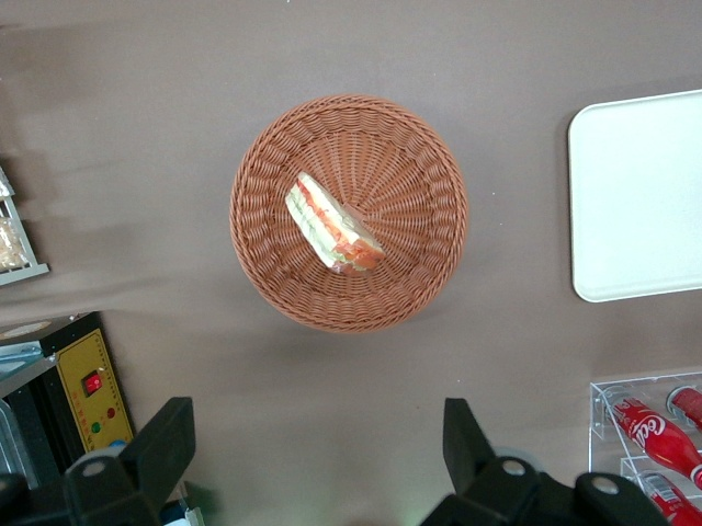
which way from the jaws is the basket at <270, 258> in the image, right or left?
left

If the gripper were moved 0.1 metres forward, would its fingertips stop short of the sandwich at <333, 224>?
yes

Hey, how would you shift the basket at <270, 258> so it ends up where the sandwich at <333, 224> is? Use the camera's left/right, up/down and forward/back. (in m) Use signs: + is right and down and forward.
(0.089, -0.035, -0.094)

